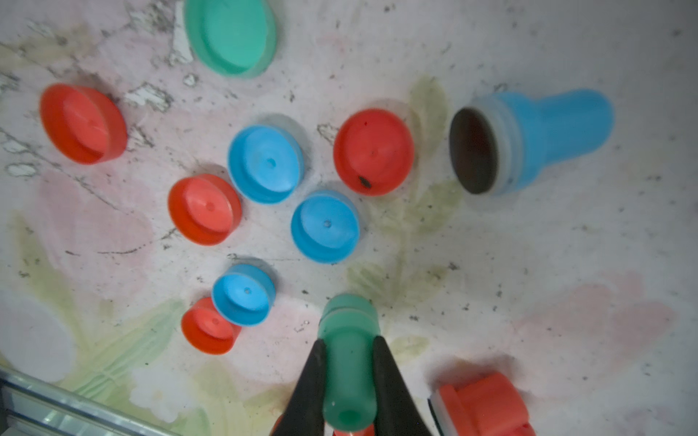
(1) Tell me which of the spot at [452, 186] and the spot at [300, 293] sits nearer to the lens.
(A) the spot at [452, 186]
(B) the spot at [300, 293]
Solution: A
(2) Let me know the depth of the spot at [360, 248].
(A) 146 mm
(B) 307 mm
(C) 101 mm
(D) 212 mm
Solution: C
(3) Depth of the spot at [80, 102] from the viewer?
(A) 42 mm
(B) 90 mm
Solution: B
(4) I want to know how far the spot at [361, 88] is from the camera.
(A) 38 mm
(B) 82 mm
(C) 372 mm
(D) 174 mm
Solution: B
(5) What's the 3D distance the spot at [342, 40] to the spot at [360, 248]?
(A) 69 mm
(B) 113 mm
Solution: A
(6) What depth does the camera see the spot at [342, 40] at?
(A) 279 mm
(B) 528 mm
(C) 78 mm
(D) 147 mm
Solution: C
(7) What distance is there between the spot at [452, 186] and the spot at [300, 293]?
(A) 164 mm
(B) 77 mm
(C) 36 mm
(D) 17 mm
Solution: B
